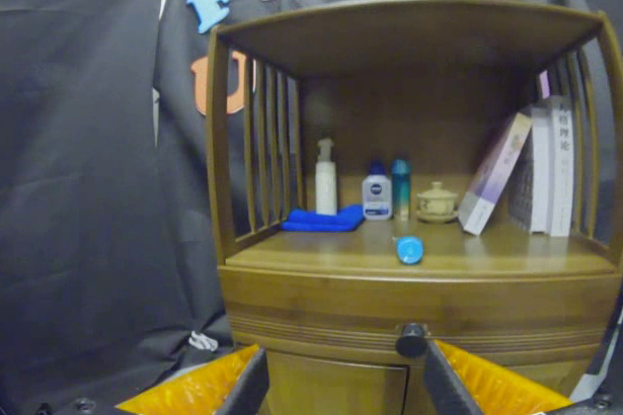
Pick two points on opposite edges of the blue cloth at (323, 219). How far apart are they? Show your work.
Real size: about 16.0 cm
Edges: (281, 224), (363, 216)
Size in pixels = sqrt((363 - 281)^2 + (224 - 216)^2) = 82 px
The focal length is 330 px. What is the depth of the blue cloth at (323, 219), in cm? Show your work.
Depth = focal length * real size / size in pixels = 330 * 16.0 / 82 = 64.4 cm
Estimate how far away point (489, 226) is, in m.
0.585
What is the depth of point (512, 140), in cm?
46.9
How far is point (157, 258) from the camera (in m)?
1.122
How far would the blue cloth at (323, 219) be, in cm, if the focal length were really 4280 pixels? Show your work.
Depth = focal length * real size / size in pixels = 4280 * 16.0 / 82 = 835.1 cm
